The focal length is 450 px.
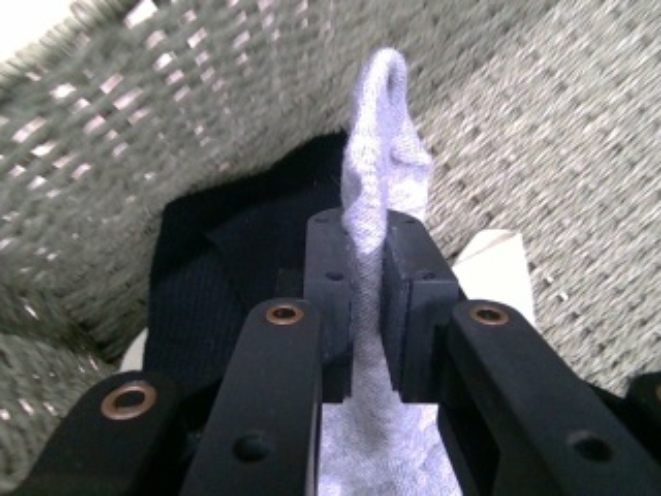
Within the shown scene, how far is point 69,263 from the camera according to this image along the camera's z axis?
0.628ft

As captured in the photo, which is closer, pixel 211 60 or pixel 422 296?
pixel 422 296

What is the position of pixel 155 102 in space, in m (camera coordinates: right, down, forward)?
(-0.057, -0.048, 0.146)

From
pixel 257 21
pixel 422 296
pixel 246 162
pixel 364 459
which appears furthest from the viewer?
pixel 246 162

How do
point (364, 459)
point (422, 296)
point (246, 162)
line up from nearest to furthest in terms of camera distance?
point (422, 296) → point (364, 459) → point (246, 162)

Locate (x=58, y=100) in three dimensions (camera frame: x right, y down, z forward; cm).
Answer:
(-7.2, -3.9, 11.8)

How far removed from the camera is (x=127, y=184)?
0.576 ft

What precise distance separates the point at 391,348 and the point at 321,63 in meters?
0.152

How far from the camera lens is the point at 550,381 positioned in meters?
0.060

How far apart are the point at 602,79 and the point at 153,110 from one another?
217mm

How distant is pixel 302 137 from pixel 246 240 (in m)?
0.069

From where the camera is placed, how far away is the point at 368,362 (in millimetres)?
111

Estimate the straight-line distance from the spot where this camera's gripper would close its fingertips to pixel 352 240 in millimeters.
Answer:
9

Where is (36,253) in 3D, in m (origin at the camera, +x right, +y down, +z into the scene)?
(-0.111, 0.002, 0.169)

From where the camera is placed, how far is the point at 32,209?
0.147 meters

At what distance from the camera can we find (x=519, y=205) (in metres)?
0.218

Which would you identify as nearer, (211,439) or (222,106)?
(211,439)

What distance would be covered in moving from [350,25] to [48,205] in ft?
0.455

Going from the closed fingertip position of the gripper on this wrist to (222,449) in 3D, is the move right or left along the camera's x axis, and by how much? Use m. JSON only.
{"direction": "left", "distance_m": 0.022}

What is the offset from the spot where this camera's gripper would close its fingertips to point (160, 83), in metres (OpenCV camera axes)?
(-0.064, -0.054, 0.029)

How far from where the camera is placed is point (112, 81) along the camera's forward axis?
12.6cm

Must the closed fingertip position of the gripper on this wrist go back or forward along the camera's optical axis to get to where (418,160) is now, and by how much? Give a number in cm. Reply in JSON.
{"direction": "forward", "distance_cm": 3.0}

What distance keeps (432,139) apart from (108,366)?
0.185m

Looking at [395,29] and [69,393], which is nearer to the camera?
[69,393]

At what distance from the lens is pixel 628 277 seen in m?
0.215

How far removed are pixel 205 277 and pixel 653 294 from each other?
0.209 meters

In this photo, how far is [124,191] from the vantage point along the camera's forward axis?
17.8 centimetres
